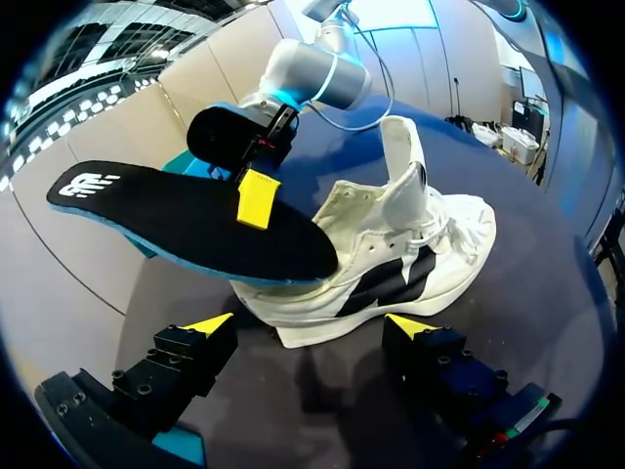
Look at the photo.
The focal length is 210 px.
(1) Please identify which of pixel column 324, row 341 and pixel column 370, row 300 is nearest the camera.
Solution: Pixel column 370, row 300
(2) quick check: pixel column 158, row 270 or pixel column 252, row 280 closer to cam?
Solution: Pixel column 252, row 280
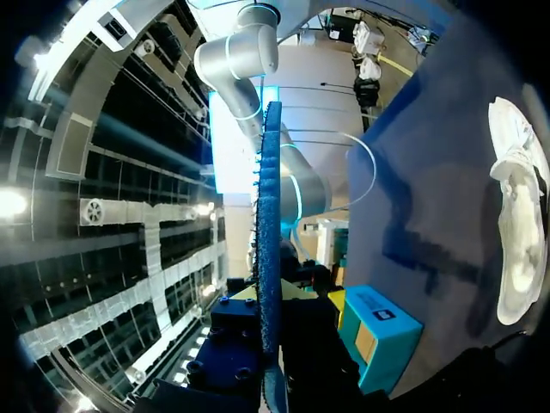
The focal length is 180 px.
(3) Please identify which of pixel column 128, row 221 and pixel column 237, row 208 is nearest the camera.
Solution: Pixel column 237, row 208
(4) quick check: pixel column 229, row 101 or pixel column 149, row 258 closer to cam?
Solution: Pixel column 229, row 101
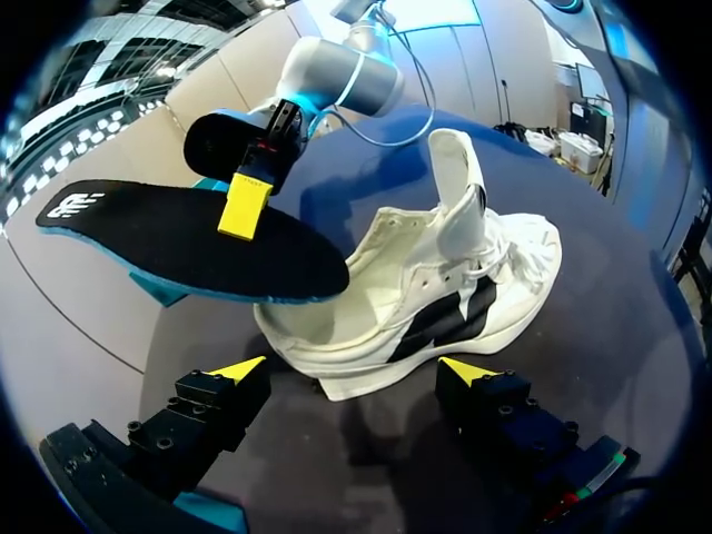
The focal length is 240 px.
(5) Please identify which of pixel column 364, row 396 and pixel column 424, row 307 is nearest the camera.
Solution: Pixel column 424, row 307
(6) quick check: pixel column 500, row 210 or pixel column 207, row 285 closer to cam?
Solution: Pixel column 207, row 285
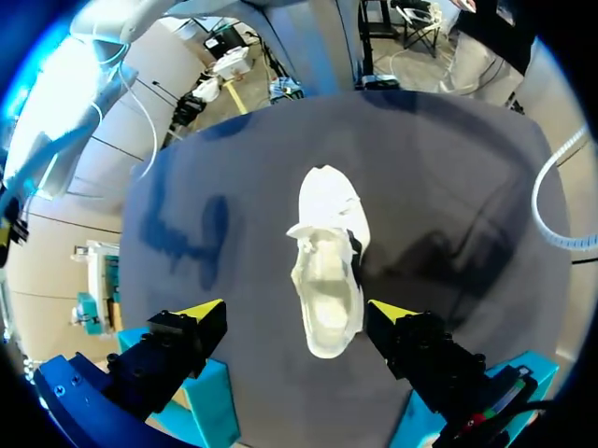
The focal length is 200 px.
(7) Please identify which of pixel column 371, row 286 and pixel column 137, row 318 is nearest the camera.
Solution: Pixel column 371, row 286
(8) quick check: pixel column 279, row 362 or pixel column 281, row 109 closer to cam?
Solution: Pixel column 279, row 362
